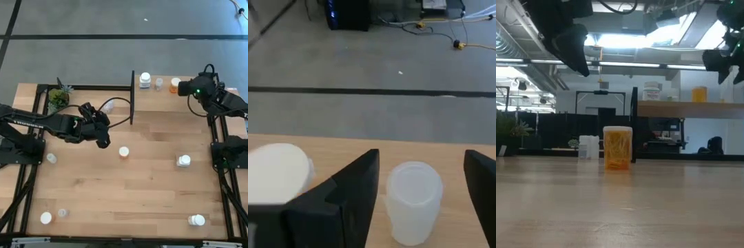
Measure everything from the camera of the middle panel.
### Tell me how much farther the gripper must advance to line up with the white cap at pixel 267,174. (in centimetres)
0.6 centimetres.

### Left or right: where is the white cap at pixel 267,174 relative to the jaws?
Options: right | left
left

